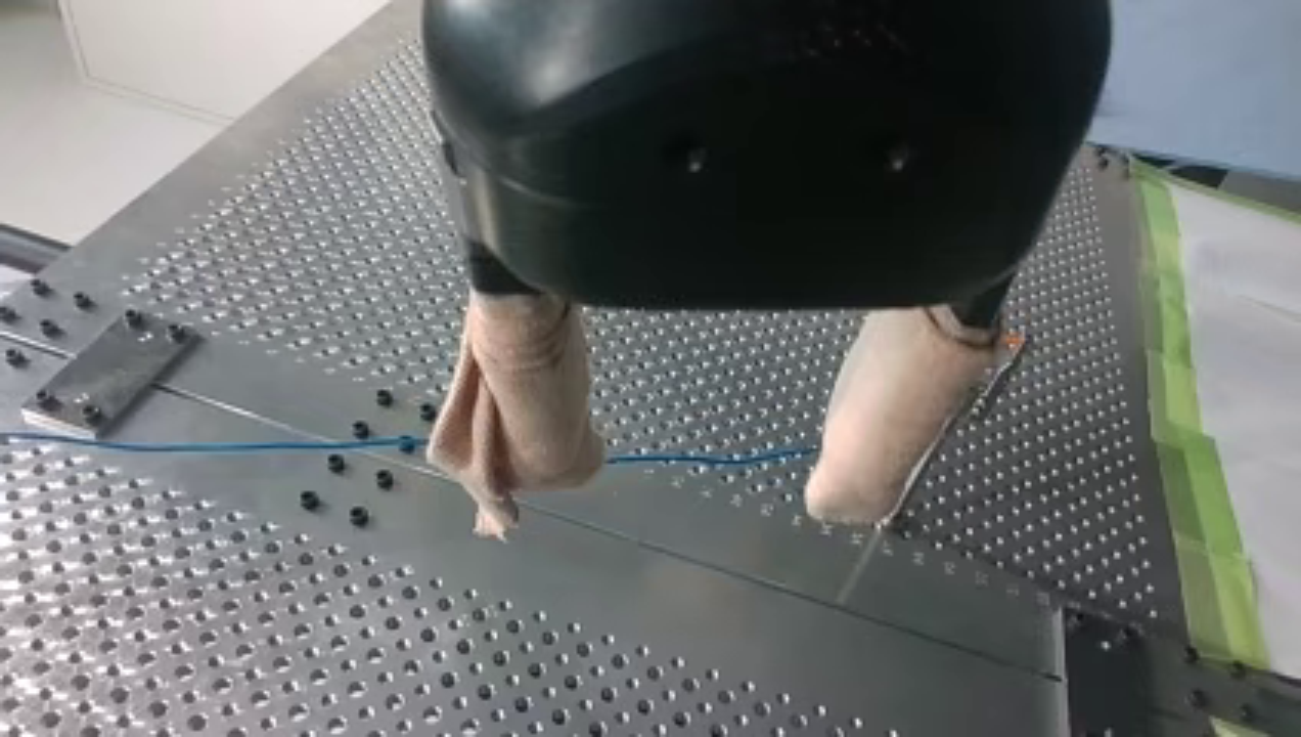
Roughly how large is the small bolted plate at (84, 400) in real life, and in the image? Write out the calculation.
True size ≈ 9.7 cm
Edges: (51, 428), (167, 324)
Size in pixels = √((167 − 51)² + (428 − 324)²) = 156 px
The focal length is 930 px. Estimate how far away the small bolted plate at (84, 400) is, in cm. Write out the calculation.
Distance = focal length × true size ÷ size in pixels = 930 × 9.7 ÷ 156 = 57.8 cm
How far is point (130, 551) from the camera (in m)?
0.498
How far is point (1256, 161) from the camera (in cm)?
104.2
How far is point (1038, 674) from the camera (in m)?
0.544
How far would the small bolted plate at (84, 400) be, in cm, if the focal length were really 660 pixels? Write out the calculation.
Distance = focal length × true size ÷ size in pixels = 660 × 9.7 ÷ 156 = 41.0 cm
